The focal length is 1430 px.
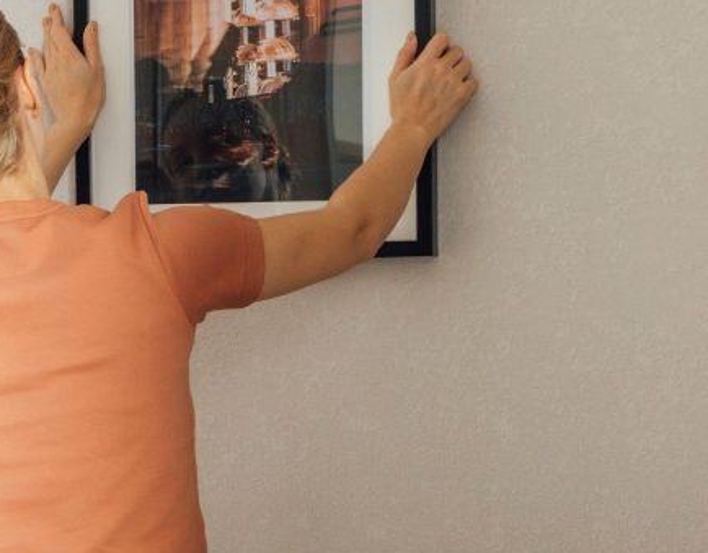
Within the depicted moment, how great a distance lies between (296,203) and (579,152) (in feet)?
1.07

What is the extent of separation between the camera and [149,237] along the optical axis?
128cm

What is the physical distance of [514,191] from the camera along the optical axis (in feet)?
5.35

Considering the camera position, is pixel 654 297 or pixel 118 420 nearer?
pixel 118 420

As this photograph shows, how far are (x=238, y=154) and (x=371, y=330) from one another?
0.26 meters

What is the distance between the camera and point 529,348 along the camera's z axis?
162 centimetres

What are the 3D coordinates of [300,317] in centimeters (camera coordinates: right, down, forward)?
(-6, 5, 167)

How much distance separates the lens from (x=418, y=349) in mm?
1645

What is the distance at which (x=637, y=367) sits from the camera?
5.24ft

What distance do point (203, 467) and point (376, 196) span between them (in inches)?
15.7

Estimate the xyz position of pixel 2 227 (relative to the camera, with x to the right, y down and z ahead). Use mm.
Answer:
(-307, -43, 1242)

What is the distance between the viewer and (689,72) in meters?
1.60

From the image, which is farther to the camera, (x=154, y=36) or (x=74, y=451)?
(x=154, y=36)

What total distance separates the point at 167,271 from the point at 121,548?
25 centimetres

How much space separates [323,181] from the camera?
166 cm

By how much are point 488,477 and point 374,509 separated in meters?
0.14

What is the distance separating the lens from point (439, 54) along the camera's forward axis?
1614mm

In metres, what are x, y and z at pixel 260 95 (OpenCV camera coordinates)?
(-0.11, -0.21, 1.67)

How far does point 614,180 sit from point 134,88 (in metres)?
0.57

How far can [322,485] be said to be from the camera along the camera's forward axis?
1.66 meters
